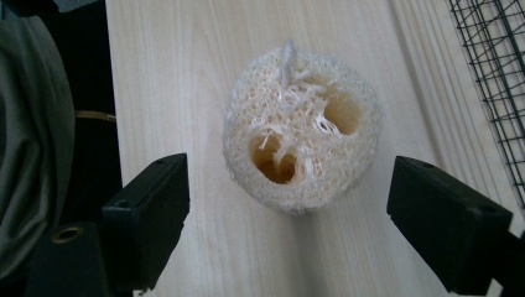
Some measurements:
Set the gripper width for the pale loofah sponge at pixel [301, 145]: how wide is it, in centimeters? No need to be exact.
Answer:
Looks like 6 cm.
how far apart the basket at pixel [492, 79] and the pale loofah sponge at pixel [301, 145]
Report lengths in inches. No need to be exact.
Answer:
6 in
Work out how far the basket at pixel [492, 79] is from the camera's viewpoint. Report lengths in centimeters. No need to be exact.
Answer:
17 cm from the camera.
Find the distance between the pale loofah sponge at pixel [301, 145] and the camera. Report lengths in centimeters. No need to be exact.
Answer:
I'd estimate 10 cm.
